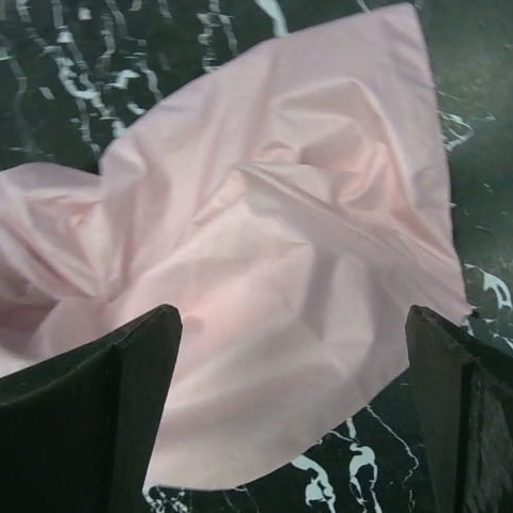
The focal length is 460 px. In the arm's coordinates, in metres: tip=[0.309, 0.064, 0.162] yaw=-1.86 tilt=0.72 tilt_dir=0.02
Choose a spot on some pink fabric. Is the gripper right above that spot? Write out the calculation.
Pink fabric: at (259, 216)
Going straight down, the gripper lands at: (330, 274)
Offset right in the picture ≈ -0.033 m
Offset up in the picture ≈ 0.026 m
Picture right, in the arm's axes = (cos(yaw), sin(yaw)) = (cos(-1.86), sin(-1.86)) = (-0.285, -0.958)
Picture up, in the arm's axes = (-sin(yaw), cos(yaw)) = (0.958, -0.285)
Move = offset right × picture right + offset up × picture up = -0.033 × (-0.285, -0.958) + 0.026 × (0.958, -0.285) = (0.034, 0.024) m
New position = tip + move = (0.309, 0.064) + (0.034, 0.024) = (0.343, 0.088) m
Distance to move = √(0.034² + 0.024²) = 0.042 m
Lined up (within 0.02 m)? 0.042 ≥ 0.02, so no
